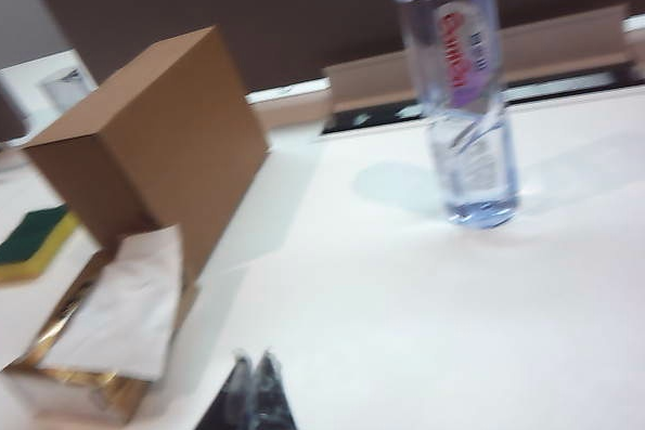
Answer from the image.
Question: How should I move, left or right, to get my gripper in line with the brown cardboard box seen at (162, 147)? Tell me briefly.
Answer: Left, judging by the image.

Question: If the end effector travels 50 cm straight along where it's pointed, does it stop short of the brown cardboard box seen at (162, 147)?
Answer: No

